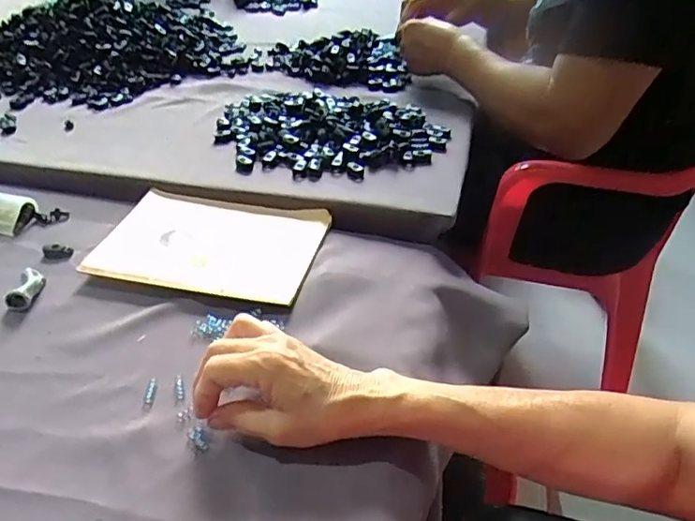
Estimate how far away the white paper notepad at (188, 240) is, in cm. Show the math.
Edges: (76, 268), (330, 216)
Physical size ≈ 25.3 cm
Size in the image = sqrt((330 - 76)^2 + (268 - 216)^2) = 259 px
Focal length ≈ 560 px
Distance = focal length * physical size / size in the image = 560 * 25.3 / 259 = 54.7 cm
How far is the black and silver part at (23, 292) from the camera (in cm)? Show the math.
Edges: (39, 271), (11, 309)
Physical size ≈ 4.3 cm
Size in the image = sqrt((39 - 11)^2 + (309 - 271)^2) = 47 px
Distance = focal length * physical size / size in the image = 560 * 4.3 / 47 = 51.2 cm
